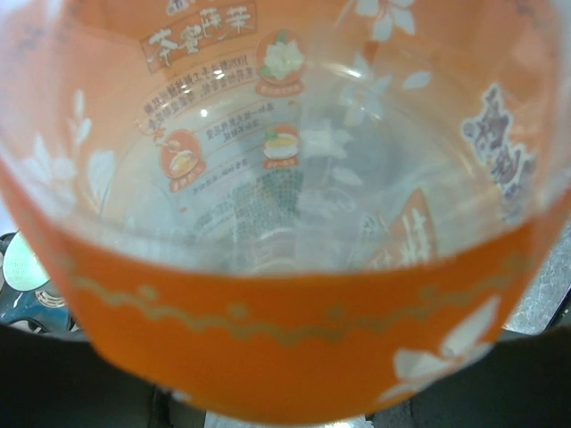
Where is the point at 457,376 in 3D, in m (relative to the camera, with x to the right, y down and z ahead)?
(0.026, 0.025, 0.054)

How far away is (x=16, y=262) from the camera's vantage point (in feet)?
1.638

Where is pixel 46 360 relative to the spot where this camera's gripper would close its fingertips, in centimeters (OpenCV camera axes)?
(-2.8, -0.1, -10.8)

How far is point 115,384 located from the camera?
5.5cm

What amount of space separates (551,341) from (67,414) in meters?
0.059

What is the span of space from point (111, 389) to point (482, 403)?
56mm

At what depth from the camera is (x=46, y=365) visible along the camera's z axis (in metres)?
0.041

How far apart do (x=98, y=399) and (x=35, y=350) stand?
1.8cm

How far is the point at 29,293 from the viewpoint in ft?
1.657

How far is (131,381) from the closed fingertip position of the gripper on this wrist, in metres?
0.096

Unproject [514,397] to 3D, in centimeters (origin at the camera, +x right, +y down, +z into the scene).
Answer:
(2.7, 2.2, 4.2)

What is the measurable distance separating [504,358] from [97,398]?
0.058 meters

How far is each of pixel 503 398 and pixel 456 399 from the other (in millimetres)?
14

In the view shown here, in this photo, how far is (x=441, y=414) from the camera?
61 millimetres

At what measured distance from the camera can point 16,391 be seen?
3.7cm

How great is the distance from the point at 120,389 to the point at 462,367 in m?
0.053

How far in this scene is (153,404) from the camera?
6.7cm

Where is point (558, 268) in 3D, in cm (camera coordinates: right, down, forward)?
(30.4, 6.1, 39.4)

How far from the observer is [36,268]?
0.498m

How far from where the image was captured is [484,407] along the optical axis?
49 millimetres
